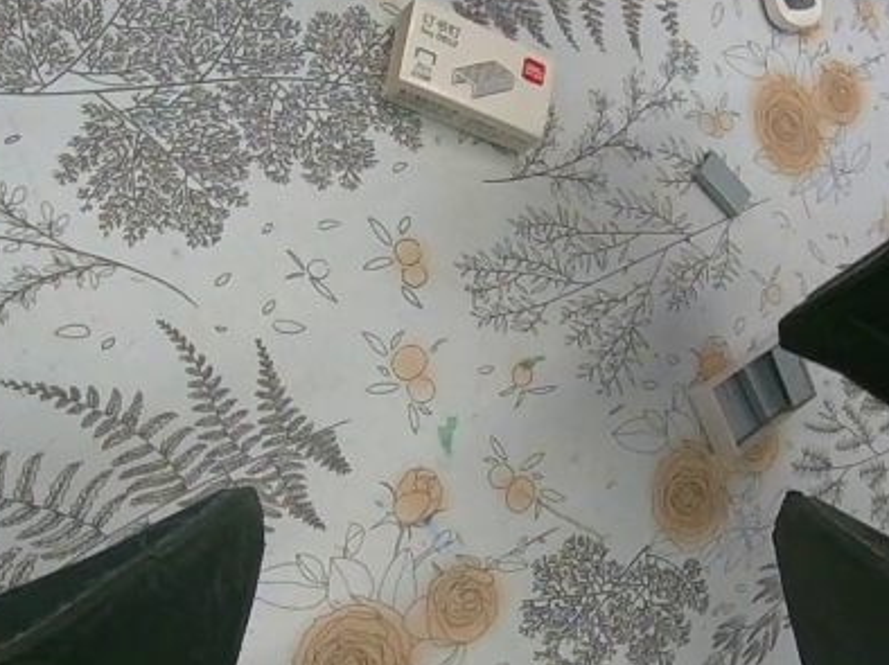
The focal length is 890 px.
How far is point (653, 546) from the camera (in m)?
0.339
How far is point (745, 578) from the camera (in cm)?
36.3
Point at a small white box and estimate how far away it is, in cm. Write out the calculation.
Location: (459, 73)
Endpoints: (392, 44), (547, 107)
Apparent size = √((547 - 392)² + (107 - 44)²) = 167 px
Physical size ≈ 5.6 cm
Depth = focal length × physical size / apparent size = 890 × 5.6 / 167 = 29.8 cm
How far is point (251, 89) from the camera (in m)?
0.269
